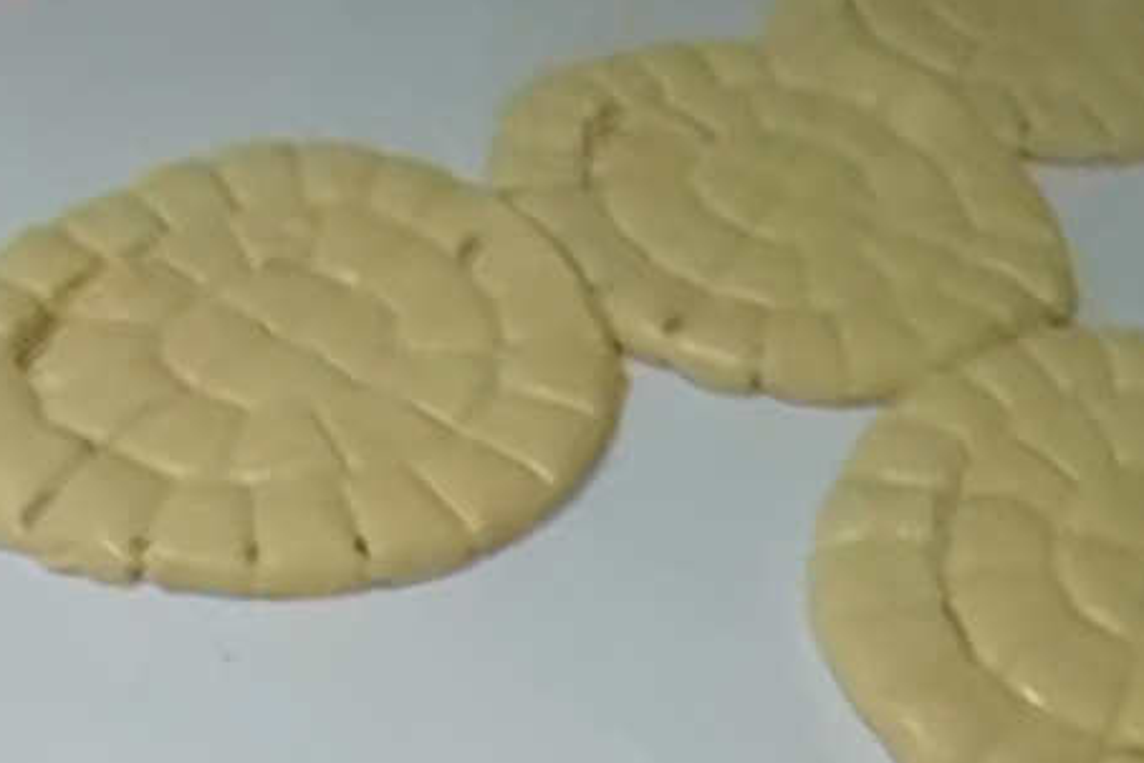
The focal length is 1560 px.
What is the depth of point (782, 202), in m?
0.835
